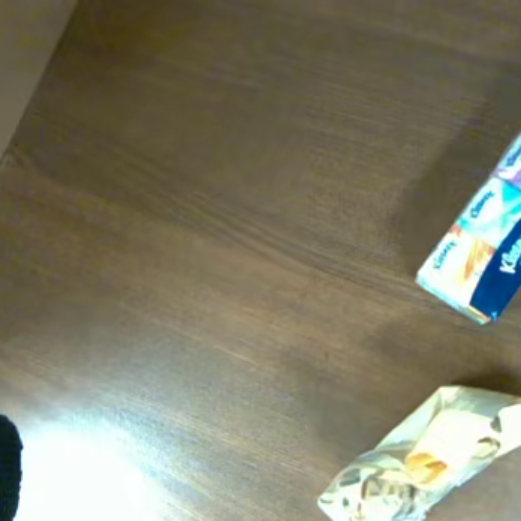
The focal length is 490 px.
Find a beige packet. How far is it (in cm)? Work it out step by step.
Location: (472, 424)
Edge pixels: (407, 416), (456, 486)
Size in the image = sqrt((456 - 407)^2 + (486 - 416)^2) = 85 px
Actual size: about 6.8 cm
Distance = focal length * actual size / size in the image = 490 * 6.8 / 85 = 39.2 cm
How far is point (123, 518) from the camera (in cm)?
46.1
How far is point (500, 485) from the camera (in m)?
0.41
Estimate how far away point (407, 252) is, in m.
0.47
